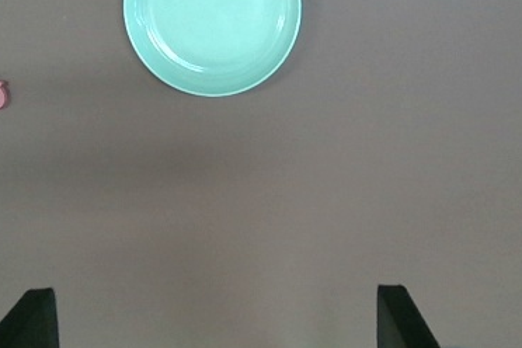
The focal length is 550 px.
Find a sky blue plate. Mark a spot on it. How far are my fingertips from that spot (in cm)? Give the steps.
Where the fingertips would meet: at (217, 296), depth ≈ 16.4 cm
Sky blue plate: at (213, 6), depth ≈ 62.4 cm
Ahead = object depth − fingertip depth = 62.4 − 16.4 = 46.0 cm
Right of the fingertips ≈ -3.4 cm
Down from the fingertips ≈ -16.6 cm
Total distance = √(ahead² + right² + down²) = √(46.0² + (-3.4)² + (-16.6)²) = 49.0 cm
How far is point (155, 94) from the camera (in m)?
0.650
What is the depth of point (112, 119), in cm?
65.6
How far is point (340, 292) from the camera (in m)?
0.700
